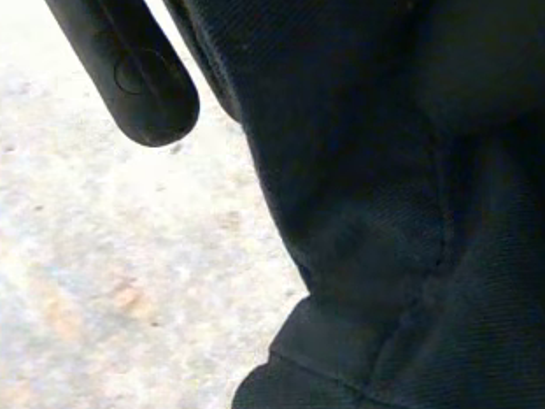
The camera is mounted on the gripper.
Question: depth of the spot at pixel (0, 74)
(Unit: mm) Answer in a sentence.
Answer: The camera is 656 mm from the spot at pixel (0, 74).

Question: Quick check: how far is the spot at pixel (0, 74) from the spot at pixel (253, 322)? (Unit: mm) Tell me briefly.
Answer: Somewhere around 328 mm.

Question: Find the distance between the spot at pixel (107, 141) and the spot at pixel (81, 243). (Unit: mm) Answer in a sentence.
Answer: That's roughly 96 mm.

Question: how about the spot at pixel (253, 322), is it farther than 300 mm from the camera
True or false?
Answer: true

